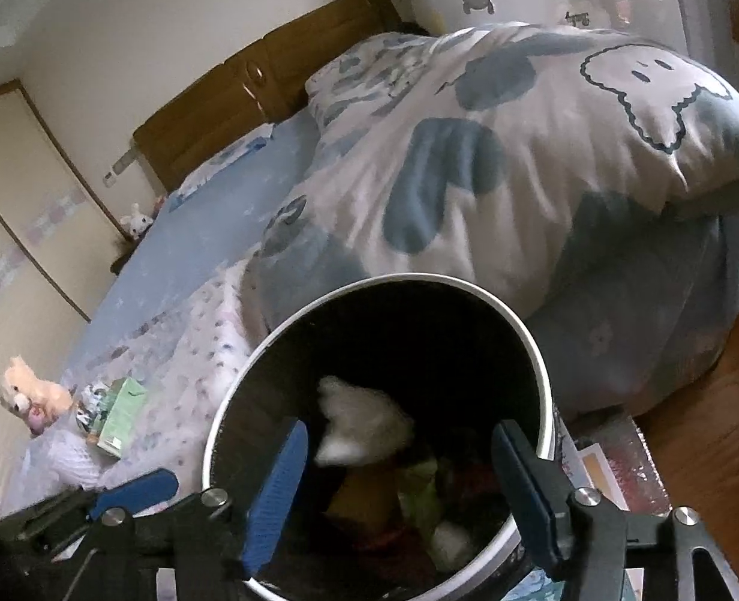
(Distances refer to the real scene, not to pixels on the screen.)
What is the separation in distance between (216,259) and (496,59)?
676 millimetres

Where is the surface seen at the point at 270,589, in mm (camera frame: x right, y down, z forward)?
(-49, 130, 127)

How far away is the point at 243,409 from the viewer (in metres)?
0.23

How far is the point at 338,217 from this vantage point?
340mm

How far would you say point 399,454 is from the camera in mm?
279

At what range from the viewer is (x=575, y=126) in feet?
0.78

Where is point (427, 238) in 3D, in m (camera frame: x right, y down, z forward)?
(0.044, -0.047, 0.277)

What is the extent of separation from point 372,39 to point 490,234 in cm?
193.2

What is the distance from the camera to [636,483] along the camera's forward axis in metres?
0.35

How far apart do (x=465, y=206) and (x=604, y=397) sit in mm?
341

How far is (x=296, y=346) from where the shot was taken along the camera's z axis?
0.844 feet

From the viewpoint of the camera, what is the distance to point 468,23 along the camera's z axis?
1.08 m

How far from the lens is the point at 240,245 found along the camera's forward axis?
2.499ft

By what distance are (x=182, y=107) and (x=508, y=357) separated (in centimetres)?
241.7

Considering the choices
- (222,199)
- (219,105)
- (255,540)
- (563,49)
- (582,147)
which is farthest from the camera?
(219,105)

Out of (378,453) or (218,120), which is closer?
(378,453)

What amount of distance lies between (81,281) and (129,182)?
76.4 cm

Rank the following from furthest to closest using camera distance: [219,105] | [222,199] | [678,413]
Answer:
[219,105]
[222,199]
[678,413]

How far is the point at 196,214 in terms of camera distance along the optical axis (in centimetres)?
128.9

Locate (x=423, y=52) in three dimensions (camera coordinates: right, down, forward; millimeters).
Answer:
(145, -749, 924)

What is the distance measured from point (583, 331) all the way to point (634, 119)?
22.9cm

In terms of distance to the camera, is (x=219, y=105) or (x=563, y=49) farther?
(x=219, y=105)

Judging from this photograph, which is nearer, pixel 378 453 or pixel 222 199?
pixel 378 453
